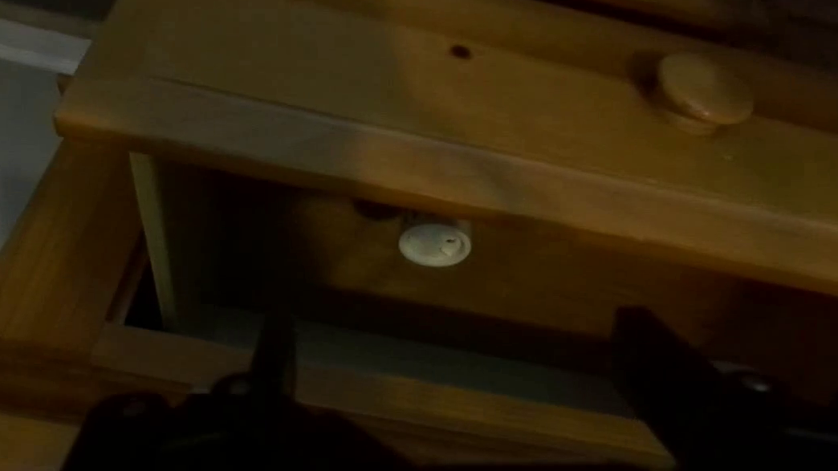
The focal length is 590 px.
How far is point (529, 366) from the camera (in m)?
0.61
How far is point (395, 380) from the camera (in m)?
0.37
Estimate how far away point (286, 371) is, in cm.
13.2
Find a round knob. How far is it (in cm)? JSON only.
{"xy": [704, 99], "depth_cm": 25.8}
